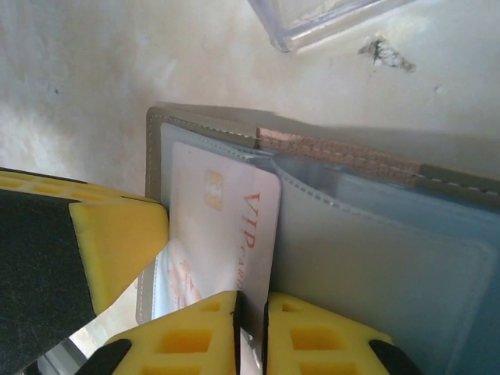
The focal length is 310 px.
<question>Must the jaws be moved left so they line up with the card holder at x=398, y=258? Answer in JSON.</question>
<answer>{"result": false}</answer>
<question>How far away does the card holder at x=398, y=258 sit from the point where this was shot (centimeters)? Answer in JSON.</question>
<answer>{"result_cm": 6.5}</answer>
